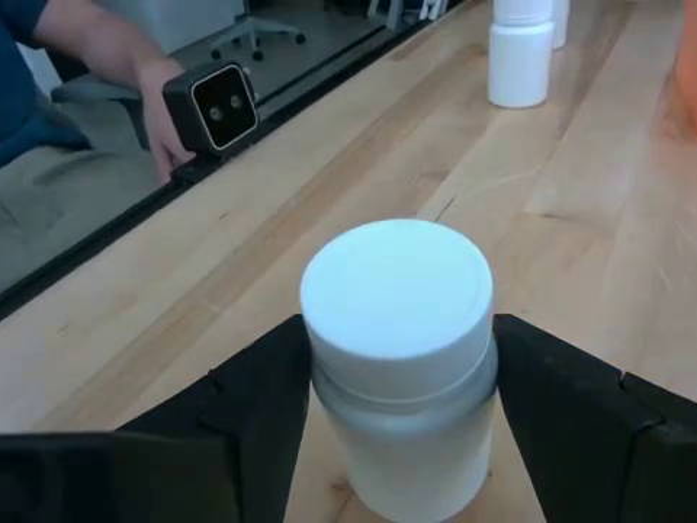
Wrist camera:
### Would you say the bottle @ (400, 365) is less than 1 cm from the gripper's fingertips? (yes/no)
No

